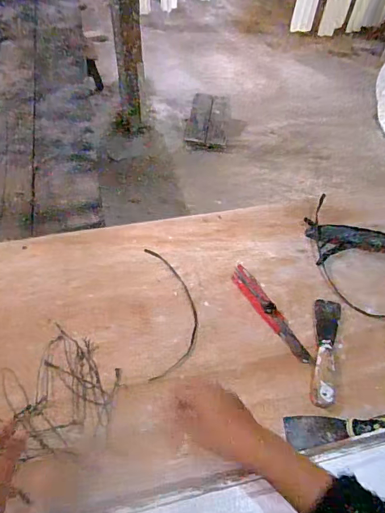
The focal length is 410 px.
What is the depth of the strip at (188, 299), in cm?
67.6
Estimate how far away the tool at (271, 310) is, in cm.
67.5
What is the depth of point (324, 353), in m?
0.628
